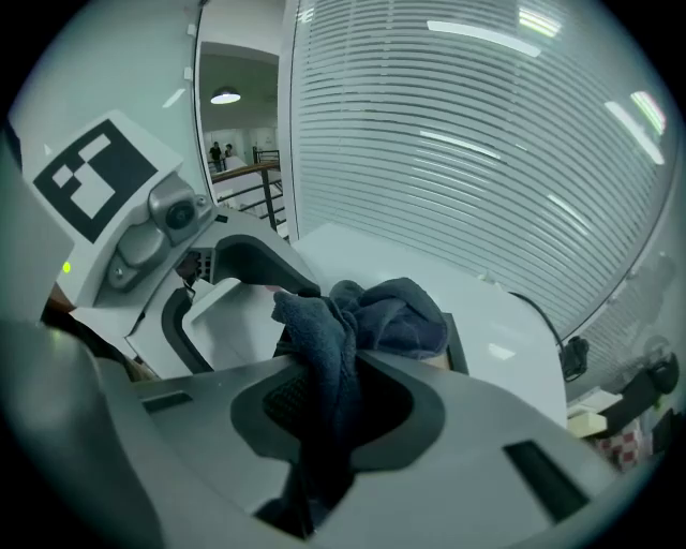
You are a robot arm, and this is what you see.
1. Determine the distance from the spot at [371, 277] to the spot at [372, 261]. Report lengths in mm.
about 33mm
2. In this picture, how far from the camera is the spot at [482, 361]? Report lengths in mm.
about 118mm
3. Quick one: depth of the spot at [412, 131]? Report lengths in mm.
about 274mm
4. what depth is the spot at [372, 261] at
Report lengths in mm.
about 220mm
